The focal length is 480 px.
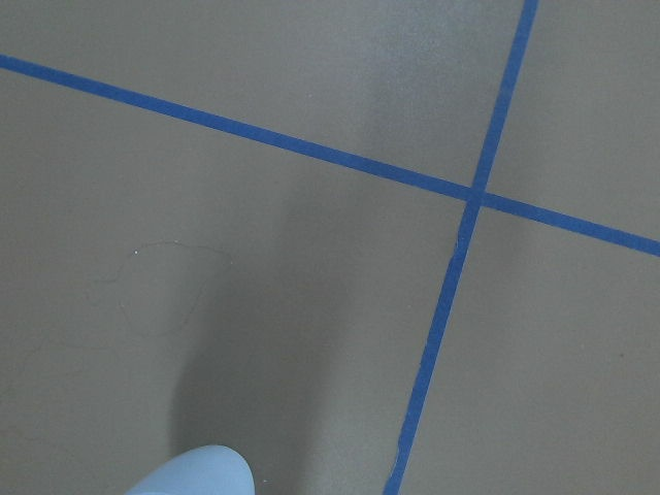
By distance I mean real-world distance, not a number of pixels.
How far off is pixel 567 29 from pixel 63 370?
441 millimetres

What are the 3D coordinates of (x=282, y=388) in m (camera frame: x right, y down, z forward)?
(-0.034, 0.101, 0.337)

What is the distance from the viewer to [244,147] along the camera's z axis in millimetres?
348

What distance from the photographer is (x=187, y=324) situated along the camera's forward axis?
342 mm

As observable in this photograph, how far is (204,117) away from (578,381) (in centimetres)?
32.6

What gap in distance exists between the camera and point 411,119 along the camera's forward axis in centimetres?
34.5

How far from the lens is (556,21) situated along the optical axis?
34.5cm

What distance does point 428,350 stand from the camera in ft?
1.100

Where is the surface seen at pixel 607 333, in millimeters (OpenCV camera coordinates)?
(194, 61, 332)

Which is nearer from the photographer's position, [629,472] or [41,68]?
[629,472]

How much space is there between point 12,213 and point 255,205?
7.12 inches

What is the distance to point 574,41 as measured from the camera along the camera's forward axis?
34.3 centimetres

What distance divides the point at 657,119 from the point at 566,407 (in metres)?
0.215

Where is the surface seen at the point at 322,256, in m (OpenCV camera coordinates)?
(-0.006, 0.008, 0.341)

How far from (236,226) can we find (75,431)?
187 millimetres

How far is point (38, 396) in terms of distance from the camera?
343 millimetres

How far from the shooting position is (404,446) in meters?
0.332

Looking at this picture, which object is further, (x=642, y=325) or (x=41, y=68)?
(x=41, y=68)

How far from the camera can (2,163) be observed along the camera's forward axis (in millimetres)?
354

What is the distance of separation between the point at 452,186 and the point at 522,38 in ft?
0.394
